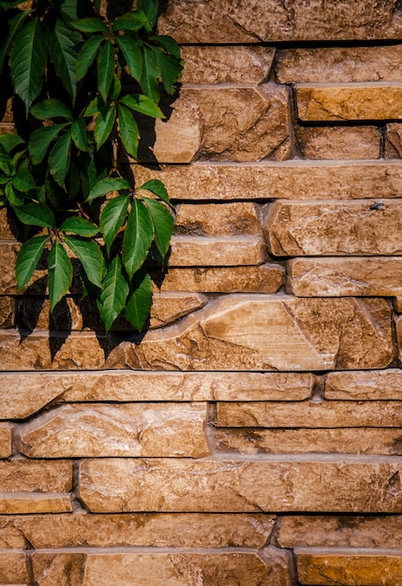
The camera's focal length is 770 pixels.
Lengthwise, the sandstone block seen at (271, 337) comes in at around 35 centimeters.
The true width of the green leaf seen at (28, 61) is 4 centimeters.
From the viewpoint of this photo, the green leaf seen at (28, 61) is 92 centimeters away.
